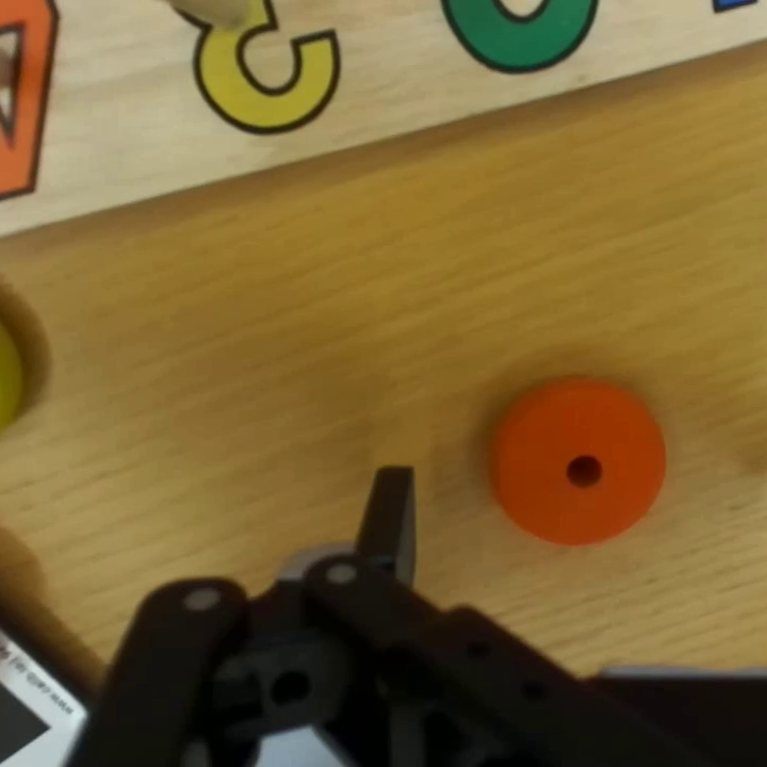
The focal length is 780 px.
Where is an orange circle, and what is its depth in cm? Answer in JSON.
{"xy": [539, 452], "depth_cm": 16.0}
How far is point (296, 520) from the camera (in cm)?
17.6
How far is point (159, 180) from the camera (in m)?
0.14
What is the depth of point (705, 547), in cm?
18.3
